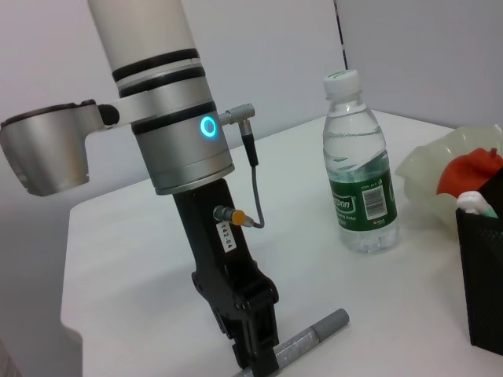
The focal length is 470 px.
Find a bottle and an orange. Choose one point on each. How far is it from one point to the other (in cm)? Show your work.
Bottle: pixel (357, 180), depth ≈ 44.8 cm
Orange: pixel (470, 169), depth ≈ 47.7 cm
Difference across the image ≈ 11.8 cm
Depth difference = 47.7 - 44.8 = 2.9 cm
Straight-line distance = sqrt(difference across the image^2 + depth difference^2) = sqrt(11.8^2 + 2.9^2) = 12.2 cm
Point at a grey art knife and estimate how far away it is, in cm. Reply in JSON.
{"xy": [312, 335], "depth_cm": 38.0}
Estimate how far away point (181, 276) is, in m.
0.541
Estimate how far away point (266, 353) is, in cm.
34.7
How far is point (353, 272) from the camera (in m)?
0.463
